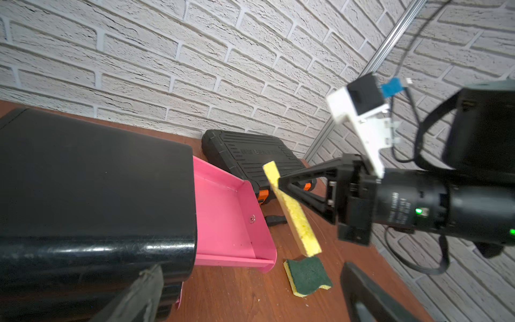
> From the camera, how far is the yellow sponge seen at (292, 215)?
0.240 m
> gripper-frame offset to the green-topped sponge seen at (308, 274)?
0.123 m right; 0.299 m down; 0.197 m forward
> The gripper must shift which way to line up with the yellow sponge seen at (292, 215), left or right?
right
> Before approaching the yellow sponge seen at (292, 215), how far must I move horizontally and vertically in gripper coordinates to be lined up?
0.052 m right; 0.075 m down
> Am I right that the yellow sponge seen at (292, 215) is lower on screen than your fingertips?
no
